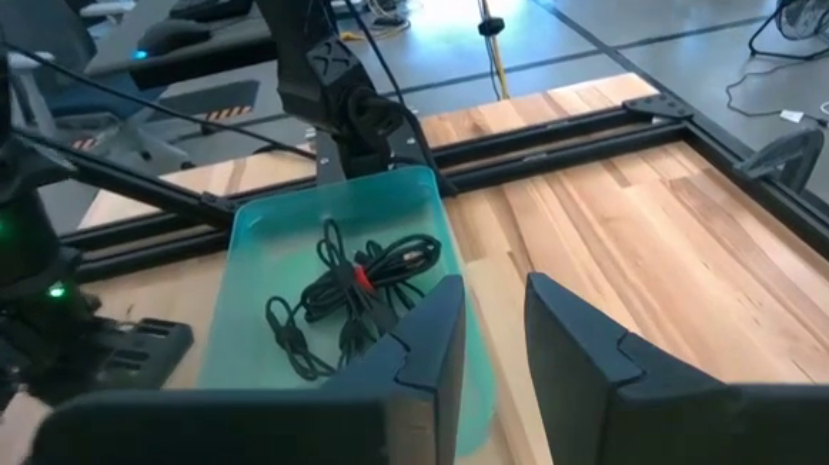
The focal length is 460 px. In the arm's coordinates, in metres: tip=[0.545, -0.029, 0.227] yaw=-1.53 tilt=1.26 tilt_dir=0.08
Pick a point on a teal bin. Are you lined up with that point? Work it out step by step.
Teal bin: pixel (385, 206)
Where the gripper would land if lowered vertically: below the image
Offset right in the image ≈ -0.104 m
Offset up in the image ≈ 0.300 m
Image right, in the arm's axes = (cos(yaw), sin(yaw)) = (cos(-1.53), sin(-1.53)) = (0.041, -0.999)
Image up, in the arm's axes = (-sin(yaw), cos(yaw)) = (0.999, 0.041)
Move = offset right × image right + offset up × image up = -0.104 × (0.041, -0.999) + 0.300 × (0.999, 0.041) = (0.295, 0.116) m
Goal = tip + move = (0.545, -0.029) + (0.295, 0.116) = (0.840, 0.087) m
Distance to move = √(0.295² + 0.116²) = 0.317 m
Lined up (within 0.02 m)? 0.317 ≥ 0.02, so no
